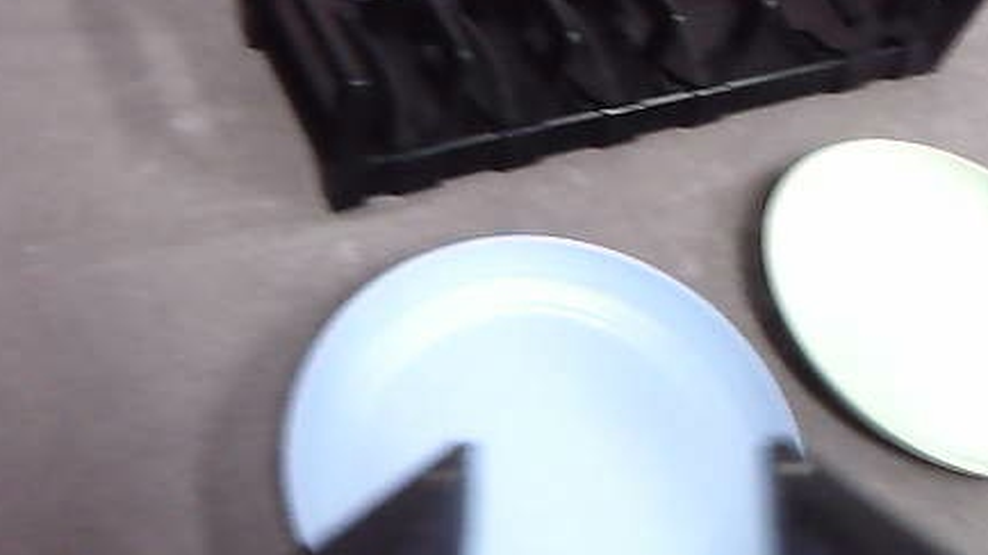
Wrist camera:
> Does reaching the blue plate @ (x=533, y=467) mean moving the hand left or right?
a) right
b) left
b) left
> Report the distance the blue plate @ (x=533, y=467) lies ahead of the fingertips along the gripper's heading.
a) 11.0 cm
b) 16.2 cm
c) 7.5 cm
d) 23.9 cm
d) 23.9 cm
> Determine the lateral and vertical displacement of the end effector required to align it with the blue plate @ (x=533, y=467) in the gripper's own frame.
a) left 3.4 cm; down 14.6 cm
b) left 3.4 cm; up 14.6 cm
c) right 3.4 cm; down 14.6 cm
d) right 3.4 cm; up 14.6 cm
a) left 3.4 cm; down 14.6 cm
